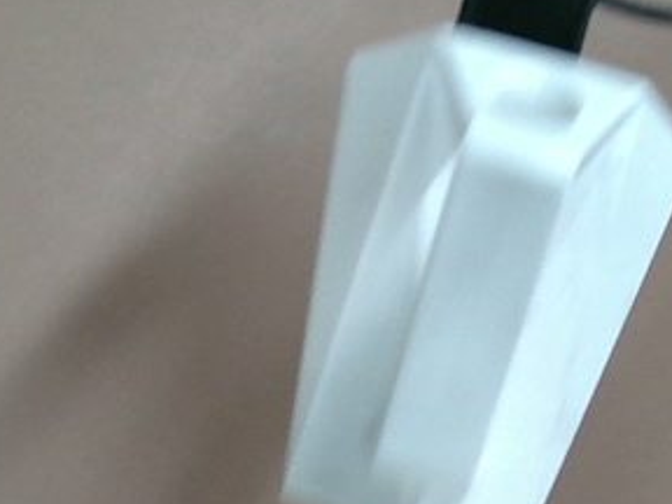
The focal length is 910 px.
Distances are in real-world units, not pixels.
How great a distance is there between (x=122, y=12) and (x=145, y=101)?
0.206ft

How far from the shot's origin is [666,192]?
0.245 m

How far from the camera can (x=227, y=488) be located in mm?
574

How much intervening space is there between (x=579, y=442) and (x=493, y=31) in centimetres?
44.2

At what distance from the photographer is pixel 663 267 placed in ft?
2.321

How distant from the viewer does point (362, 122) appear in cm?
26.3

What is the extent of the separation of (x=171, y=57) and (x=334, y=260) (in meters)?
0.416

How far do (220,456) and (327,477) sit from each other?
0.341 m

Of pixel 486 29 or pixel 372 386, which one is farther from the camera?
pixel 486 29

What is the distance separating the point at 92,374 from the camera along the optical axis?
0.567 meters

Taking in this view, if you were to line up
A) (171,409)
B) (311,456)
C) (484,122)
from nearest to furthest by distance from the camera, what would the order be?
(484,122)
(311,456)
(171,409)

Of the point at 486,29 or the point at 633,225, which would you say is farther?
the point at 486,29

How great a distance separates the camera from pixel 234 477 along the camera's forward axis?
578 mm

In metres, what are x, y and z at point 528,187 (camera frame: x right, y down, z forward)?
(0.047, -0.015, 0.222)

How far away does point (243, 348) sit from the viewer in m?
0.601

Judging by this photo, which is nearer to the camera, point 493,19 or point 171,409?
point 493,19

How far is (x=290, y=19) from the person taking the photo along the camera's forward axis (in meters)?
0.670

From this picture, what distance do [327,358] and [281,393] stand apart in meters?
0.357

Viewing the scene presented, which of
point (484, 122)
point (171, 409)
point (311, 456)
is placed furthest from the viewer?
point (171, 409)

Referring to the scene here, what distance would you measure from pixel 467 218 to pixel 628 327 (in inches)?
19.84

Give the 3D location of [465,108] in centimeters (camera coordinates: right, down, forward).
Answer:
(3.3, -3.6, 23.2)

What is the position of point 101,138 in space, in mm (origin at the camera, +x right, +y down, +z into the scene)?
(-151, -72, 607)

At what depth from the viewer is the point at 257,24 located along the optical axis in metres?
0.661
